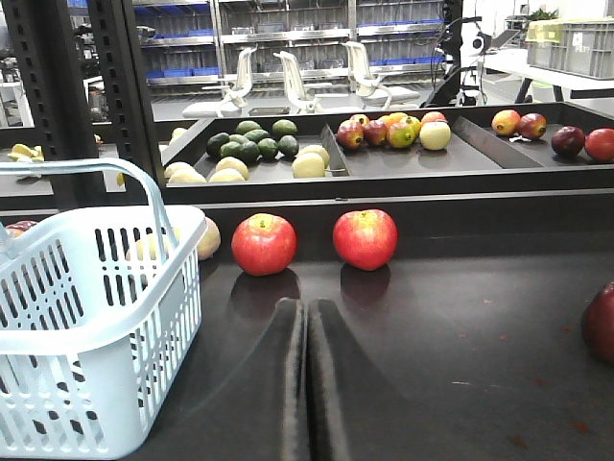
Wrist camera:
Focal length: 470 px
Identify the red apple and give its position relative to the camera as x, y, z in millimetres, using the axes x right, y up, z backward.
(-58, -41, -680)
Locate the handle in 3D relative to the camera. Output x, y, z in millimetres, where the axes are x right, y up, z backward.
(-164, 47, -419)
